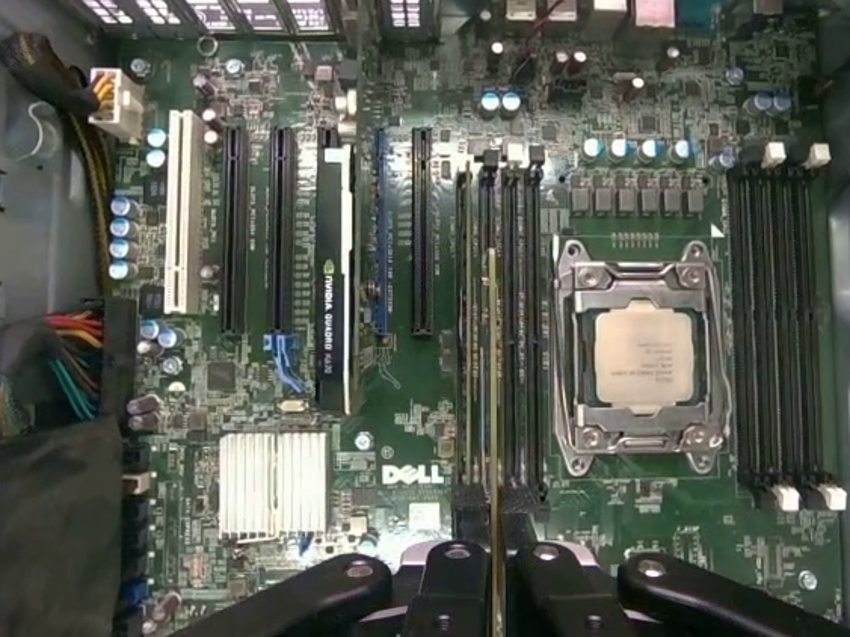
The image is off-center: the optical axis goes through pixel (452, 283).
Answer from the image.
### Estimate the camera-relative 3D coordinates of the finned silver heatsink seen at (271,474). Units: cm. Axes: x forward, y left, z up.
(24.7, 7.5, -7.9)

